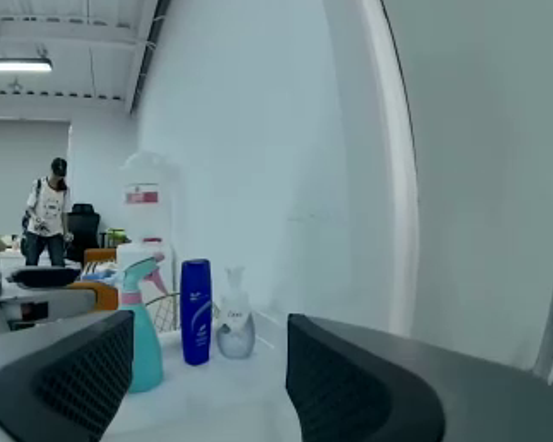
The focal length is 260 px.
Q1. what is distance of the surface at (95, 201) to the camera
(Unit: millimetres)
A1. The depth is 3260 millimetres.

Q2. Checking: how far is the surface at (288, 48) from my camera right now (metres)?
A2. Its depth is about 0.475 metres.

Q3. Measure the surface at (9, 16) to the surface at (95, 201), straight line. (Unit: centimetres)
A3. My estimate is 273.0 centimetres.

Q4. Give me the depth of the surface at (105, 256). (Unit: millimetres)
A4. Roughly 2631 millimetres.

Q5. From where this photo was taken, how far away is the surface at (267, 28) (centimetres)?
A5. Estimated at 52.6 centimetres.

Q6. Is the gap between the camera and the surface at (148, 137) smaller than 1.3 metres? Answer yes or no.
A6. no

